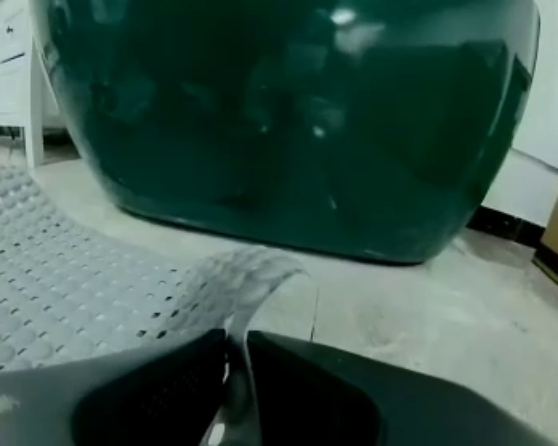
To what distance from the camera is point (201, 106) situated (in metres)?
0.283

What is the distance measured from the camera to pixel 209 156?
327mm

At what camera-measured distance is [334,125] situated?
0.946 feet

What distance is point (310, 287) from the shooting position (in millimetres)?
340

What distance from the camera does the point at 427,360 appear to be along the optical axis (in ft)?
0.828

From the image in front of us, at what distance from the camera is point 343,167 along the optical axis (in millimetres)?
322

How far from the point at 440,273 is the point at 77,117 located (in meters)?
0.731

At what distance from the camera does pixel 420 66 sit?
237 mm

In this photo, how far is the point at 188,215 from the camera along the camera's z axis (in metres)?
0.398

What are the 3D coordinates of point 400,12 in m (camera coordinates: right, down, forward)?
(0.140, -0.225, 0.203)

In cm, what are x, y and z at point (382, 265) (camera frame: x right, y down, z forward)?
(19.0, 7.7, 43.3)

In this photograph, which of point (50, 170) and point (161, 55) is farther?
point (50, 170)

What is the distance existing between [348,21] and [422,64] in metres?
0.099

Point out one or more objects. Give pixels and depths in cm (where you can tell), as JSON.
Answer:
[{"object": "tub", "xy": [283, 69], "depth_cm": 25.0}, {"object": "mat", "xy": [2, 267]}]

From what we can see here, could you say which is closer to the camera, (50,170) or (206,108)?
(206,108)

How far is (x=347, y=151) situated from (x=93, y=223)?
45.2 cm

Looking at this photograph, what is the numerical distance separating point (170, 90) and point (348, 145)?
0.797ft

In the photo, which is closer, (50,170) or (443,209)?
(443,209)
